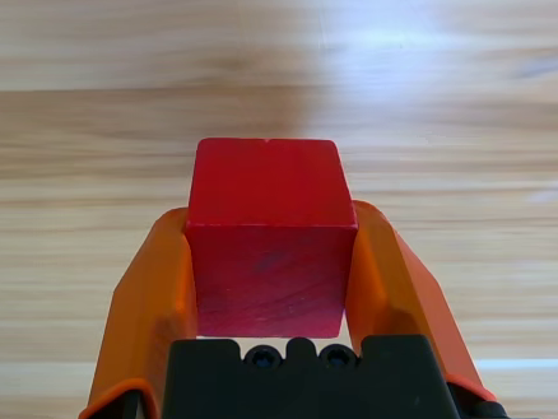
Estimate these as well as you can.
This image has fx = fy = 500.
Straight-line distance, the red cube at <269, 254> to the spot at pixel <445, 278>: 13.1 cm.
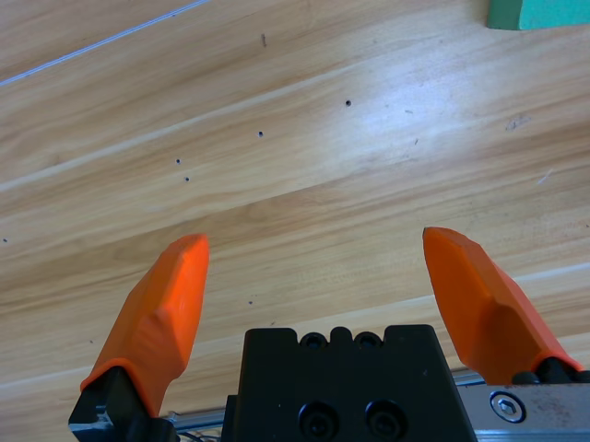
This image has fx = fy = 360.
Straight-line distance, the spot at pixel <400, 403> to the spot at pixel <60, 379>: 50.0 cm.
